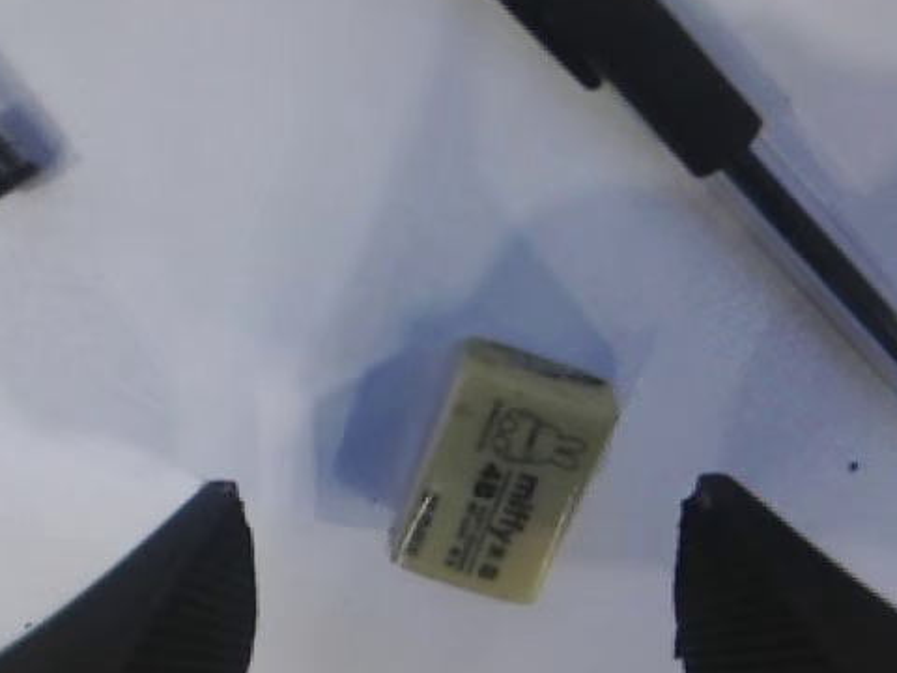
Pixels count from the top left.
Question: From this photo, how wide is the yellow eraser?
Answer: 2.1 centimetres

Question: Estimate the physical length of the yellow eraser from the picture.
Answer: 3.3 centimetres

